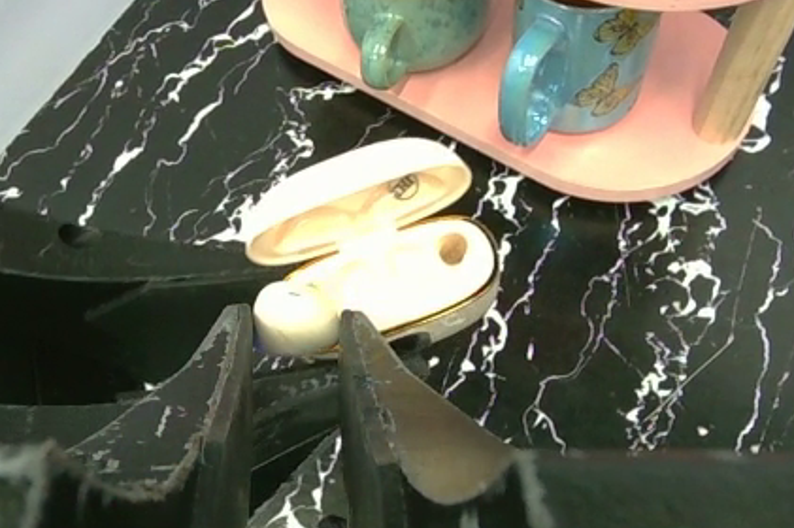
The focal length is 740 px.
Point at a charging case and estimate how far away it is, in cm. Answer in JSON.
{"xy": [349, 215], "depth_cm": 16.8}
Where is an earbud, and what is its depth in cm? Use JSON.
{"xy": [295, 313], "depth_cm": 14.4}
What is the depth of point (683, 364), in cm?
43.3
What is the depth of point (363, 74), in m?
0.48
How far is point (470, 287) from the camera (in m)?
0.17
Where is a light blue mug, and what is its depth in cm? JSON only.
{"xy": [581, 53], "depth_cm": 42.1}
